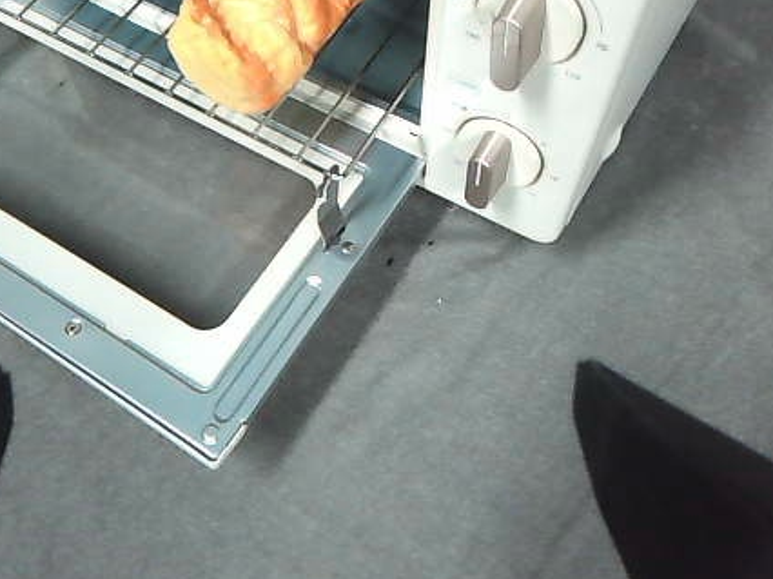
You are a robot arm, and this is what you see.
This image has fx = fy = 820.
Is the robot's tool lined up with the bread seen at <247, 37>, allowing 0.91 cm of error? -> no
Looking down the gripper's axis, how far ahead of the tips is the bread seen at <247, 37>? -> 8.7 in or so.
